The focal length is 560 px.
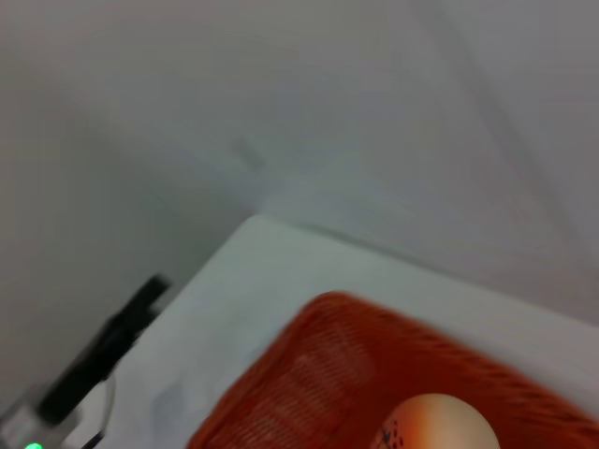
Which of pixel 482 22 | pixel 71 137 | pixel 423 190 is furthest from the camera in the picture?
pixel 71 137

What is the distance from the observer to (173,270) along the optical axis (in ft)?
4.055

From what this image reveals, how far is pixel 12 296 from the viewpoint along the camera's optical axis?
104.6 centimetres

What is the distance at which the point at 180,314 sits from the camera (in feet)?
2.914

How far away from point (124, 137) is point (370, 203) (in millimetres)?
568

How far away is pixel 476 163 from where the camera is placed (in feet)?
1.253

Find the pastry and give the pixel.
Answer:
(440,425)

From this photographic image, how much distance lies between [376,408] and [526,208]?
10.24 inches

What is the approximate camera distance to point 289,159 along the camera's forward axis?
60.2 cm

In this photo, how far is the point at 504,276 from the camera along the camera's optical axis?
0.491 meters

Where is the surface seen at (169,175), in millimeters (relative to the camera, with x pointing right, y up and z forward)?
(-234, 87, 976)

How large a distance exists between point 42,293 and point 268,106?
762mm

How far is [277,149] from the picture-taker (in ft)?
1.957

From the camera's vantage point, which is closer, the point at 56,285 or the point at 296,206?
the point at 296,206

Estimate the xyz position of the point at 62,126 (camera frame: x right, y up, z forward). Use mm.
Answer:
(-442, 180, 1039)

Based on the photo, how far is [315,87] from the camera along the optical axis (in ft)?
1.430

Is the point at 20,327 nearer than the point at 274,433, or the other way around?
the point at 274,433

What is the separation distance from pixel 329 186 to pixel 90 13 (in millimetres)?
318
